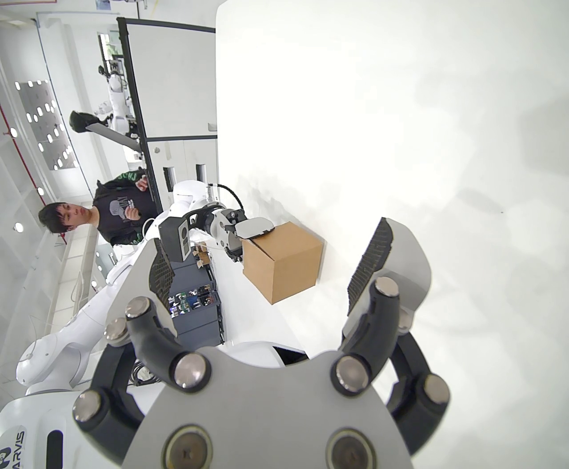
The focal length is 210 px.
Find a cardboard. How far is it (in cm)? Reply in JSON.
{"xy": [281, 261], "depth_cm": 27.1}
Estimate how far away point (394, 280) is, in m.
0.077
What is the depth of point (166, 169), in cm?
87.0
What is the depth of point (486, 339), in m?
0.151
